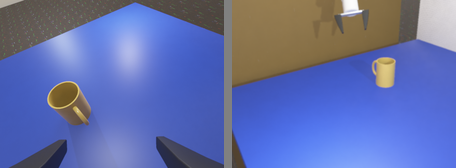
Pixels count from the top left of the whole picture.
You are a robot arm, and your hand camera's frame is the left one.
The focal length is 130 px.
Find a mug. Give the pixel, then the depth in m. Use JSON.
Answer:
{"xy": [66, 97], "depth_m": 0.354}

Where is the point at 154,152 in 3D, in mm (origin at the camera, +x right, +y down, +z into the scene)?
(97, 155, 283)

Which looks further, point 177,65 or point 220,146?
point 177,65

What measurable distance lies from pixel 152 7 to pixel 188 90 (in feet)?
7.276

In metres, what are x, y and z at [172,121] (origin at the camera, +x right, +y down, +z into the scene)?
(0.154, 0.096, 0.320)

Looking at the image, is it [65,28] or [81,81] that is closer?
[81,81]

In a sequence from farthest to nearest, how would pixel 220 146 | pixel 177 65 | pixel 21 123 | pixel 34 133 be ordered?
pixel 177 65 → pixel 21 123 → pixel 34 133 → pixel 220 146

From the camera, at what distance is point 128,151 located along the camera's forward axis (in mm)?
292

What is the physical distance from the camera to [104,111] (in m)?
0.363

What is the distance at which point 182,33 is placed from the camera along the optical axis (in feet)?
1.764

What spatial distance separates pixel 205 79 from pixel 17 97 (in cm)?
62.6

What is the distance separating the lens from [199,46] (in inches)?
18.60

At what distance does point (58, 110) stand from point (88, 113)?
0.090m

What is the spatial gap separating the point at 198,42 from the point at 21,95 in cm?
69.1

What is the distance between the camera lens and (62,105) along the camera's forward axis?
351 millimetres

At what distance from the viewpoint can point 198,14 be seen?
178.1 centimetres

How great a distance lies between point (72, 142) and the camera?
0.321m

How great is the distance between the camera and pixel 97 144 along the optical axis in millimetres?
310
